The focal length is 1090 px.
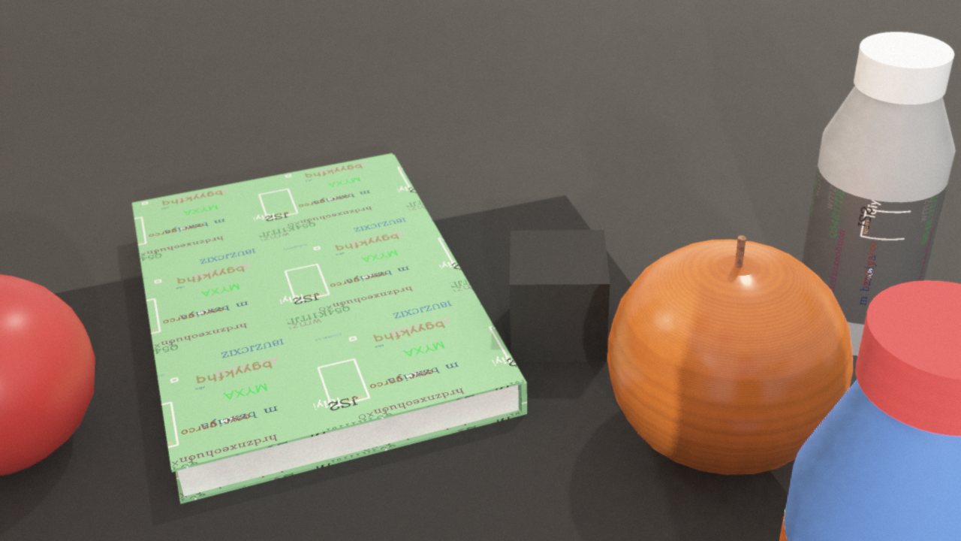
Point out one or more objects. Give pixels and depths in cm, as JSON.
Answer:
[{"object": "bottle", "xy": [882, 173], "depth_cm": 37.1}]

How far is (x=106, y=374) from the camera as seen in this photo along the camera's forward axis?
41.7cm

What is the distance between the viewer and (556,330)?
0.405 m

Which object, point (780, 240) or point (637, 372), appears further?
point (780, 240)

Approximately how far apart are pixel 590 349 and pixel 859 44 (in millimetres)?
346

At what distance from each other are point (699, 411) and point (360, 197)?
0.707ft

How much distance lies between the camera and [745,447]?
1.076ft

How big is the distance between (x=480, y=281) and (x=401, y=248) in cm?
3.6

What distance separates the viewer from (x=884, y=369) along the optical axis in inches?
7.78

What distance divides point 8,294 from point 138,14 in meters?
0.423

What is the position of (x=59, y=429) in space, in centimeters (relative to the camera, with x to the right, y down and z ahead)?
(-13.9, 5.2, 35.9)

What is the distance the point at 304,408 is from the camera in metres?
0.374

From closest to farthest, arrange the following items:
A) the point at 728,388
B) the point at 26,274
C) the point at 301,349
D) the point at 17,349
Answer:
the point at 728,388 < the point at 17,349 < the point at 301,349 < the point at 26,274

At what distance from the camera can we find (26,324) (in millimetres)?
349

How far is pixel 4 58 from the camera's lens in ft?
2.223

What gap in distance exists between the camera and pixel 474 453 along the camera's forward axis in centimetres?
37.5

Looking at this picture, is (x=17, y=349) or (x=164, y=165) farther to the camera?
(x=164, y=165)

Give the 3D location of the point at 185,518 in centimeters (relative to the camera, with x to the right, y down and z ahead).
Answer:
(-9.6, 8.1, 35.5)
